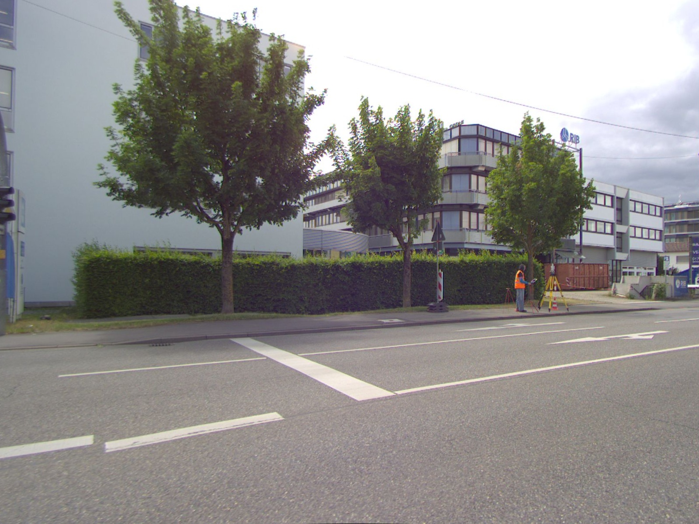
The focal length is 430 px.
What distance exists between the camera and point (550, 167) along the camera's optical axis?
831 inches

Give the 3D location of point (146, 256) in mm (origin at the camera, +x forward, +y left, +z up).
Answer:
(16094, 7498, 206)

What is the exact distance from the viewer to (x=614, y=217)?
60345 mm

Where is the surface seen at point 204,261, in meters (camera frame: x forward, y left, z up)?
(17.22, 5.76, 0.02)

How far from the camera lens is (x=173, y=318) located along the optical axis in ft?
38.2

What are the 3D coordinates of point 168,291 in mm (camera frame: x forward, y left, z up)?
(16448, 6850, -1086)

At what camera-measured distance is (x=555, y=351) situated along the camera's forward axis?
284 inches

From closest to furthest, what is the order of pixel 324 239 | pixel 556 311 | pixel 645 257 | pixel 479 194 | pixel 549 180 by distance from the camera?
1. pixel 556 311
2. pixel 549 180
3. pixel 324 239
4. pixel 479 194
5. pixel 645 257

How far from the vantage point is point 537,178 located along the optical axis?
2049cm

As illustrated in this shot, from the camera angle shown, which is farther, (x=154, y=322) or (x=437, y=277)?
(x=437, y=277)

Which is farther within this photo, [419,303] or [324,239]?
[324,239]

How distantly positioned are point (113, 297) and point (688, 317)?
1918 cm

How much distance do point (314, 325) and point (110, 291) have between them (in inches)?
336

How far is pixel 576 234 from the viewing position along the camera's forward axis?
5249 centimetres

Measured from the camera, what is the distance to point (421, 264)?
20.2 m

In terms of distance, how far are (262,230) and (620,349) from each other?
21.2 metres

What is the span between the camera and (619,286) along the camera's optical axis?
2774 cm

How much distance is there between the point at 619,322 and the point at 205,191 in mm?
14322

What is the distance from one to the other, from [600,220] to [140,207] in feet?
190

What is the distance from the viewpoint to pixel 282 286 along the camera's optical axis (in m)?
18.4

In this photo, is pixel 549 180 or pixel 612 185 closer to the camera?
pixel 549 180

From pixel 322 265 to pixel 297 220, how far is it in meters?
8.74

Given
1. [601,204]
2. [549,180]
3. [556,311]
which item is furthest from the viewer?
[601,204]
